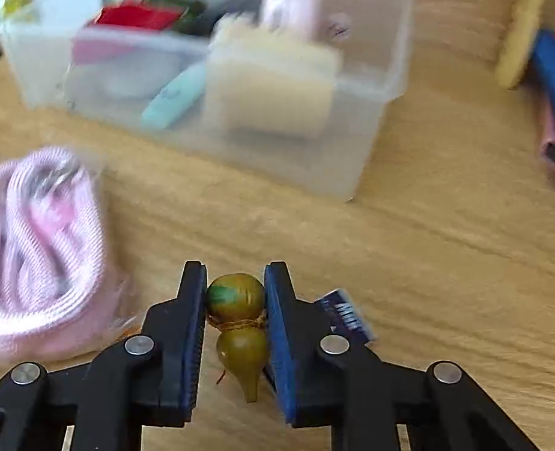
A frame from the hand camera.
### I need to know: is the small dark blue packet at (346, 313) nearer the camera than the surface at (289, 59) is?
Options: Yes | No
Yes

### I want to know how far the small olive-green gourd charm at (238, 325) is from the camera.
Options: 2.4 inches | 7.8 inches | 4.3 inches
4.3 inches

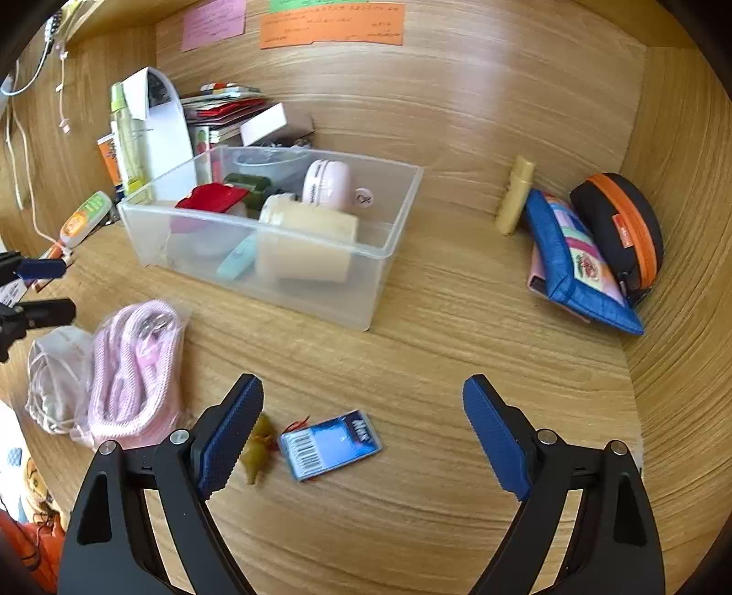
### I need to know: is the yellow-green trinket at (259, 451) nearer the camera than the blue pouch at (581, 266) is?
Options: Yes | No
Yes

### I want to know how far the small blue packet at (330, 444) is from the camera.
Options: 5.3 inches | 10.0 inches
5.3 inches

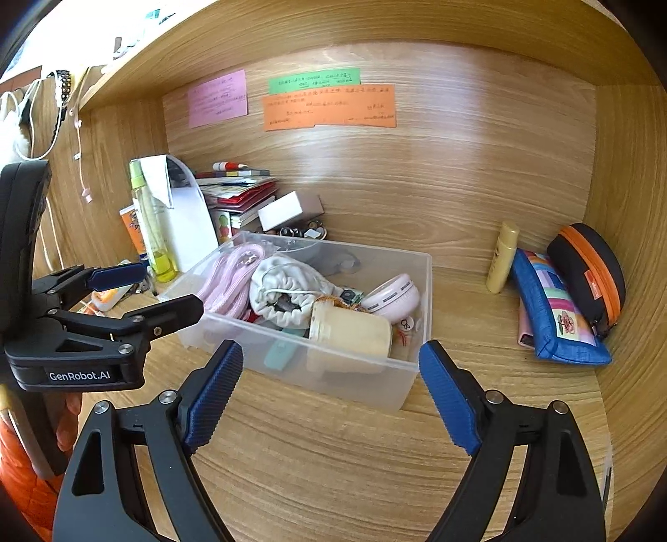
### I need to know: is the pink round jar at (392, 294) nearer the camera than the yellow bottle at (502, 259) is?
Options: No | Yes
Yes

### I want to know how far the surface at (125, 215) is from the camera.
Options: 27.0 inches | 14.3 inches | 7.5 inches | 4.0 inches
14.3 inches

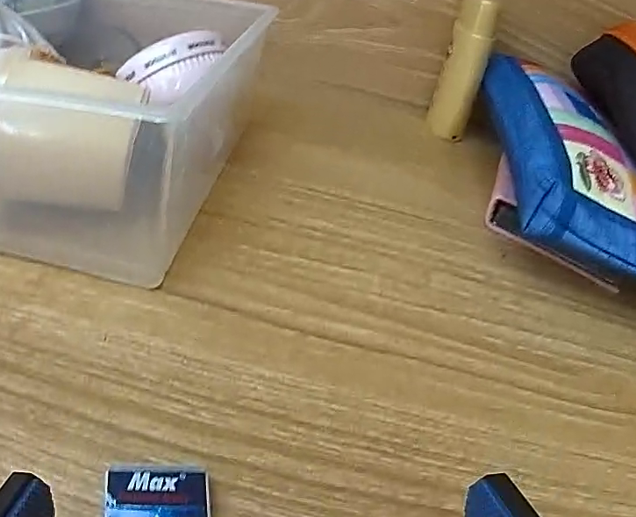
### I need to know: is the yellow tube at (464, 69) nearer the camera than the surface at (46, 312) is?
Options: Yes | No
No

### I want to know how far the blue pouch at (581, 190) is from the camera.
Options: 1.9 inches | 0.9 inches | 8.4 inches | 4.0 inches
8.4 inches

